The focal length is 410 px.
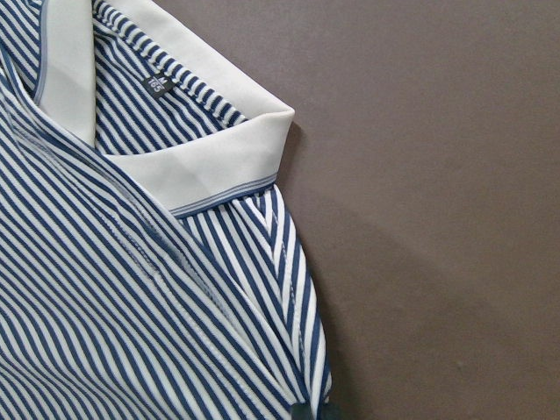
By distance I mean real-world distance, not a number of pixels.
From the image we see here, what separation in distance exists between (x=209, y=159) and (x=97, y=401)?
0.139m

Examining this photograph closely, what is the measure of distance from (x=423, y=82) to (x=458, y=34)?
32mm

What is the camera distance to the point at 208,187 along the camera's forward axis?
211mm

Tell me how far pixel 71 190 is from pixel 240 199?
9.7 cm

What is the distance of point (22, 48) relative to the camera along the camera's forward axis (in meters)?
0.253

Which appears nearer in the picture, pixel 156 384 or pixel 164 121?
pixel 156 384

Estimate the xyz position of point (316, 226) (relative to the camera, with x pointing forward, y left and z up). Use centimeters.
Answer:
(21.2, -1.9, -0.9)

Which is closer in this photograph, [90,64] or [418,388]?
[418,388]

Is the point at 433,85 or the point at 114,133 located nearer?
the point at 433,85

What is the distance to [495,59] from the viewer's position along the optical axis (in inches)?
8.14

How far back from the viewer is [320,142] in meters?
0.218

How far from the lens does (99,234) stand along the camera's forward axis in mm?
216

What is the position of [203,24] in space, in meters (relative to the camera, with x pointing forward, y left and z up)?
(0.242, 0.046, 0.111)

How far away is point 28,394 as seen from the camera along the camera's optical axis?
223mm

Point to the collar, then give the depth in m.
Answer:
(211, 166), 0.212 m

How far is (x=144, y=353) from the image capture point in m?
0.202

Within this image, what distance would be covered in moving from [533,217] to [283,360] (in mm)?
135

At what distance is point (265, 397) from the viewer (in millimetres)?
183
